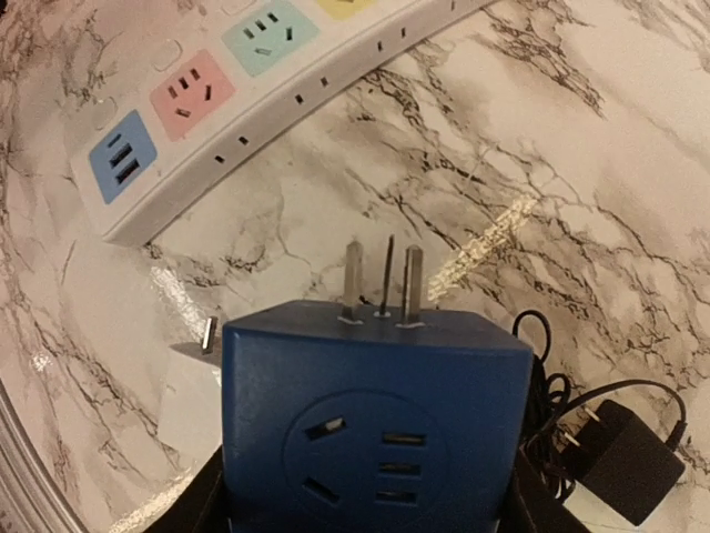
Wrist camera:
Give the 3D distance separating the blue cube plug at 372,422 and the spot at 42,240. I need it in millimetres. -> 235 millimetres.
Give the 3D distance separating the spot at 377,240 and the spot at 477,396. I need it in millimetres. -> 101 millimetres.
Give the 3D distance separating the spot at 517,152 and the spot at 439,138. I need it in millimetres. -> 35 millimetres.
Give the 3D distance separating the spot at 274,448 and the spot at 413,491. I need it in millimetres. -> 28 millimetres.
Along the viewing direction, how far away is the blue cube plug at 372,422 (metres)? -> 0.064 metres.
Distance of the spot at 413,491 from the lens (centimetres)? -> 6.4 centimetres.
